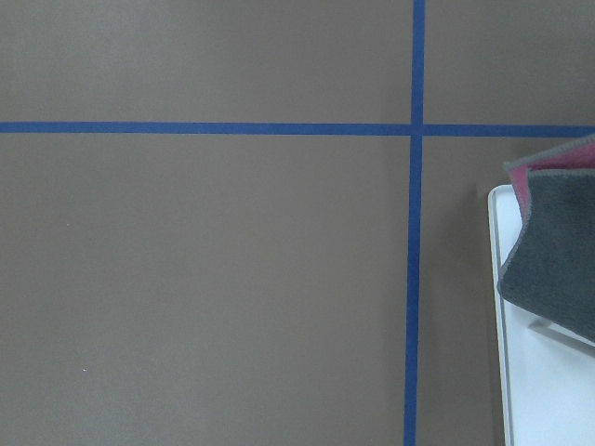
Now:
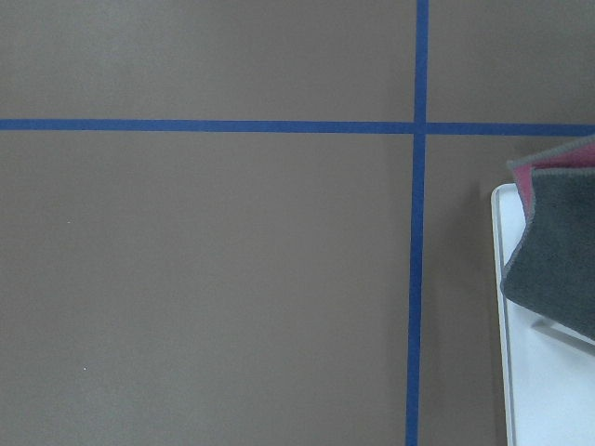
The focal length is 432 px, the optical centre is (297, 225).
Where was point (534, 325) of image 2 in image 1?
[531, 325]
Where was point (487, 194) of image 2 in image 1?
[484, 195]
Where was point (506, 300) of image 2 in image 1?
[503, 300]
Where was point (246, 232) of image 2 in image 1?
[245, 234]
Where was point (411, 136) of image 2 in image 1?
[408, 137]
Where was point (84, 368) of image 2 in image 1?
[83, 369]
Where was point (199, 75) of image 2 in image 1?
[197, 78]
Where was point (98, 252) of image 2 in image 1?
[97, 253]
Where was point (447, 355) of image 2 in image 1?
[445, 355]
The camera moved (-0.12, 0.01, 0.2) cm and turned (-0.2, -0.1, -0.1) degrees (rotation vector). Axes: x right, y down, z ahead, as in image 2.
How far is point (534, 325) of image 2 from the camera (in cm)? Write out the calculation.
In image 1: (531, 325)
Lens distortion: small
Without the rotation = (531, 325) rotated by (0.2, 0.1, 0.1) degrees = (532, 324)
Parallax in x = 532 − 534 = -2 px, too small to triangulate
Depth by eye ≈ 35.4 cm
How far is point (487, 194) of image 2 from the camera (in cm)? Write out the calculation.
In image 1: (484, 195)
Lens distortion: small
Without the rotation = (484, 195) rotated by (0.2, 0.1, 0.1) degrees = (485, 194)
Parallax in x = 485 − 487 = -2 px, too small to triangulate
Depth by eye ≈ 36.0 cm
